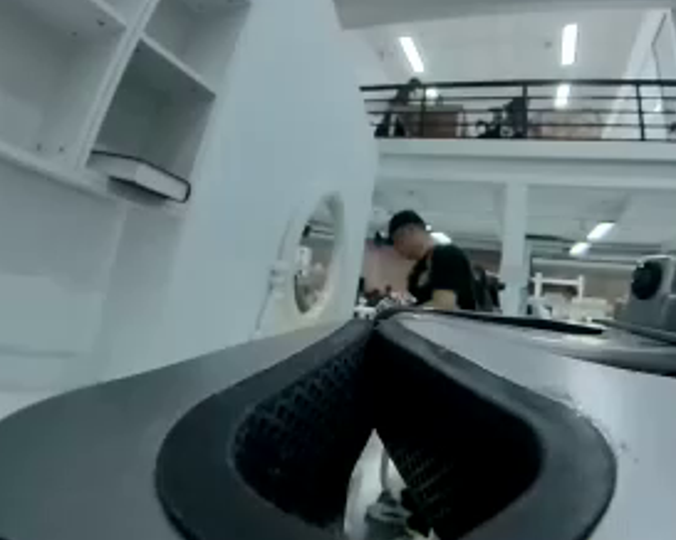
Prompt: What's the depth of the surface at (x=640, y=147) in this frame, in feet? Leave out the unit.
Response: 9.6

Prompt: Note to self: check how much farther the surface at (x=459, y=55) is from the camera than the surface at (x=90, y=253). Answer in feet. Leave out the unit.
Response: 11.0

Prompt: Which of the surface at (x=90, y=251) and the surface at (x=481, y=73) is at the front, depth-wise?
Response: surface at (x=90, y=251)

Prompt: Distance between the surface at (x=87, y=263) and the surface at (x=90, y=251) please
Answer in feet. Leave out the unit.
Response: 0.1

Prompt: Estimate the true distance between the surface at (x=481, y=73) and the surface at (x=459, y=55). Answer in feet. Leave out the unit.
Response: 1.3

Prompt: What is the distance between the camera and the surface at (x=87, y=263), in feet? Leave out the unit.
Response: 3.0

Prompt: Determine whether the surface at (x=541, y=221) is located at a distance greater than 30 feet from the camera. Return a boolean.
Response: False

